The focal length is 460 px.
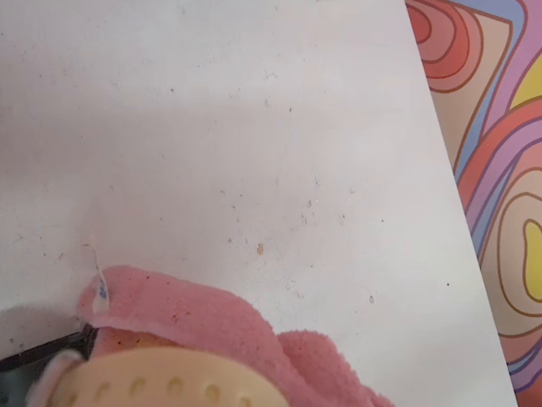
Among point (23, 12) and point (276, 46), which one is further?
point (276, 46)

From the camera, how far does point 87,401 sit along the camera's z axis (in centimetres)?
8.0

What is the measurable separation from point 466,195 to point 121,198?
475mm

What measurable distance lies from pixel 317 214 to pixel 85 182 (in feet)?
0.603

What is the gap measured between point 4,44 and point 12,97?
0.028m

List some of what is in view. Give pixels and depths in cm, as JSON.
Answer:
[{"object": "beige-strap watch", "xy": [151, 401], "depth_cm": 7.7}]

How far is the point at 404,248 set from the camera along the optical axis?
445 mm

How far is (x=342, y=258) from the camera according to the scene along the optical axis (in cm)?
38.5

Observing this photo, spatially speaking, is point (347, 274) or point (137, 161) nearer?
point (137, 161)

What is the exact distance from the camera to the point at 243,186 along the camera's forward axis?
0.332m

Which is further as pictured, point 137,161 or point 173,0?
point 173,0

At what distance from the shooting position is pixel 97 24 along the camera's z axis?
0.933 ft

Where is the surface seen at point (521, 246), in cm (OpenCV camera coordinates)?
(31.3, 5.0, 55.1)

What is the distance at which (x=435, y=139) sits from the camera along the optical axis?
527mm

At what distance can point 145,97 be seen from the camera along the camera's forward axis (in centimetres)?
29.6

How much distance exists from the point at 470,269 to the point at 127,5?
1.436 feet

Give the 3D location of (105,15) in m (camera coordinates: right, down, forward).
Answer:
(-0.103, -0.110, 0.288)

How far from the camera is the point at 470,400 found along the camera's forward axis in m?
0.468
